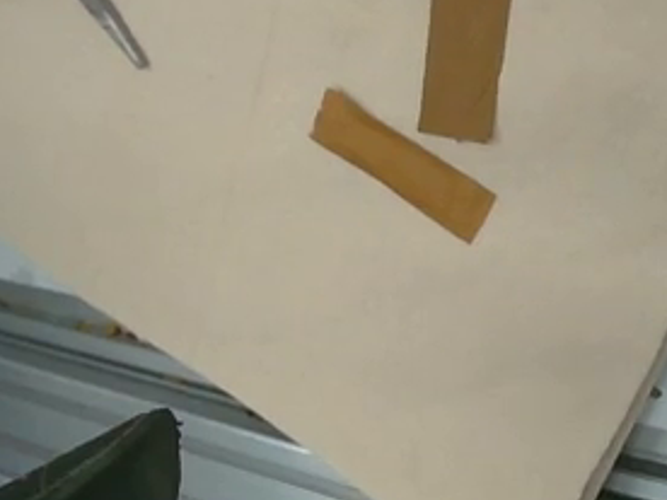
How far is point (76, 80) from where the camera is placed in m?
0.385

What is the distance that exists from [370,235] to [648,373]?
4.02 inches

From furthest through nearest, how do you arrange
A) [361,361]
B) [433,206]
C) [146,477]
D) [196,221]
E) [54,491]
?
[196,221] > [361,361] > [433,206] > [146,477] > [54,491]

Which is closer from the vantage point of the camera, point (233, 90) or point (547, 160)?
point (547, 160)

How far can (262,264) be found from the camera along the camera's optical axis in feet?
1.147

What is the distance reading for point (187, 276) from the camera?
374mm

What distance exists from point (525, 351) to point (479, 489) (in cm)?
5.5

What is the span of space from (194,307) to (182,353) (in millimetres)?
23

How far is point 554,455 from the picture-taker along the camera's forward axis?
29.2 centimetres

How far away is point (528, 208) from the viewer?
28.1cm

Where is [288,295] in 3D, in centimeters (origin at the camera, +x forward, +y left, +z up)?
(34.6, 1.5, -1.7)

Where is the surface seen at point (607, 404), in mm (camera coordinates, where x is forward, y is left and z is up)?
(277, -83, -47)

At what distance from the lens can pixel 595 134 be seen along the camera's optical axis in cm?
26.2

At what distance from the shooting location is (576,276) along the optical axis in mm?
276

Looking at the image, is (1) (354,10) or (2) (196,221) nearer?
(1) (354,10)

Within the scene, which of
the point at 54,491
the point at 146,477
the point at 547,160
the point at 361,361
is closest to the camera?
the point at 54,491

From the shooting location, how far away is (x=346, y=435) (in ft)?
1.132

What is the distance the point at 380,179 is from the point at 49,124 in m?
0.159

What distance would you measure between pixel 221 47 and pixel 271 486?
168 millimetres

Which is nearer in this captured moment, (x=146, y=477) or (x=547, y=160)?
(x=146, y=477)

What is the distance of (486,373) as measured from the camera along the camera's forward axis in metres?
0.302

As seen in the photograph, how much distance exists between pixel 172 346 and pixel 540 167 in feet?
0.590

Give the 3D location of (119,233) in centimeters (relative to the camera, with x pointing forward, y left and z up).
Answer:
(39.1, 8.3, 0.6)
